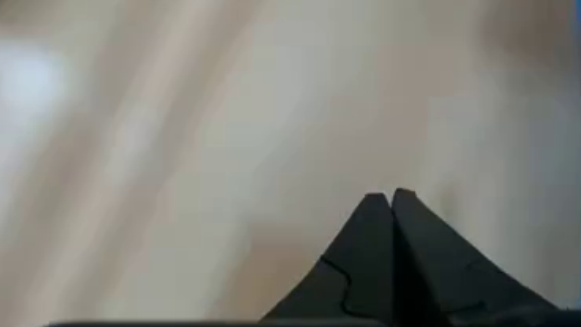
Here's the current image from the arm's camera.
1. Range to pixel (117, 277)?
163 mm
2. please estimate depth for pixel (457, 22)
152 mm
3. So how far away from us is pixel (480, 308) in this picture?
60 mm
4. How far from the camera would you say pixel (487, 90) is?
145 mm
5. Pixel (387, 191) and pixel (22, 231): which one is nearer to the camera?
pixel (387, 191)
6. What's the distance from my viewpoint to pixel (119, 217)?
168 mm
